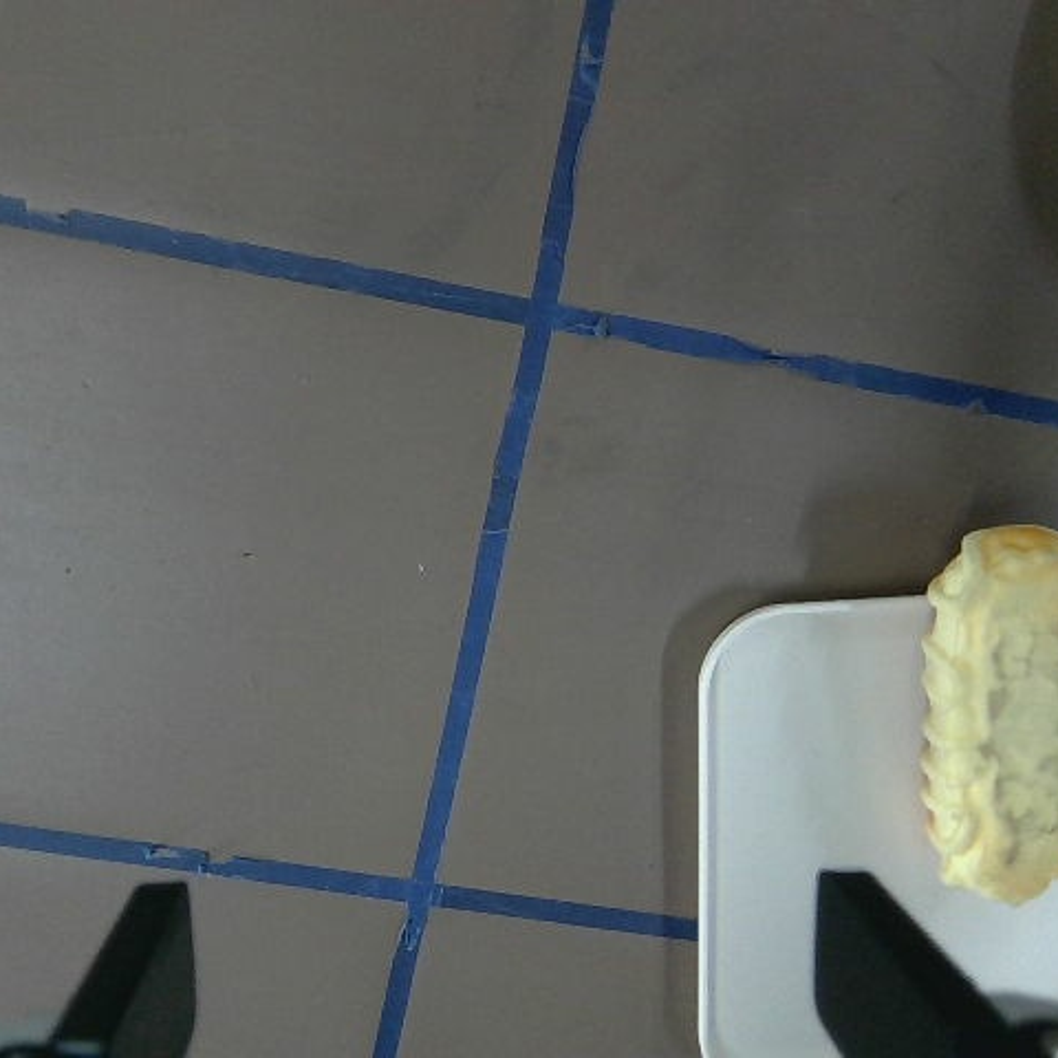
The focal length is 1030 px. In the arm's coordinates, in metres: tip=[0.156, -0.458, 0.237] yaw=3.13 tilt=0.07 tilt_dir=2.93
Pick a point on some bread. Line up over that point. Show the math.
Bread: at (1021, 682)
Going straight down, the gripper lands at: (412, 602)
Gap right in the picture ≈ 0.215 m
Gap up in the picture ≈ -0.029 m
Picture right, in the arm's axes = (cos(yaw), sin(yaw)) = (cos(3.13), sin(3.13)) = (-1.000, 0.012)
Picture up, in the arm's axes = (-sin(yaw), cos(yaw)) = (-0.012, -1.000)
Move = gap right · picture right + gap up · picture up = 0.215 · (-1.000, 0.012) + (-0.029) · (-0.012, -1.000) = (-0.215, 0.032) m
New position = tip + move = (0.156, -0.458) + (-0.215, 0.032) = (-0.059, -0.426) m
Length of the move = √((-0.215)² + 0.032²) = 0.217 m
Lined up to begin with (within 0.02 m)? 0.217 ≥ 0.02, so no
